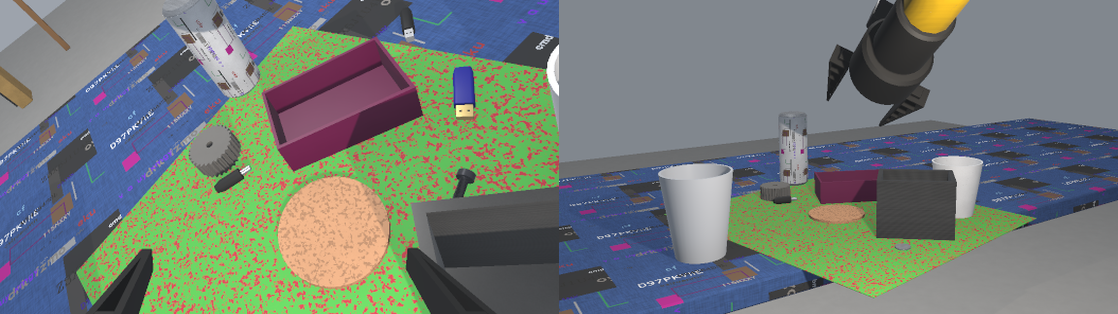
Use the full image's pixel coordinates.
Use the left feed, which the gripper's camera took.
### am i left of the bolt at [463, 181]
Yes

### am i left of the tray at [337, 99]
Yes

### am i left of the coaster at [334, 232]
Yes

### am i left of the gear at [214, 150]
No

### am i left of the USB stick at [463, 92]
Yes

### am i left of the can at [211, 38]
No

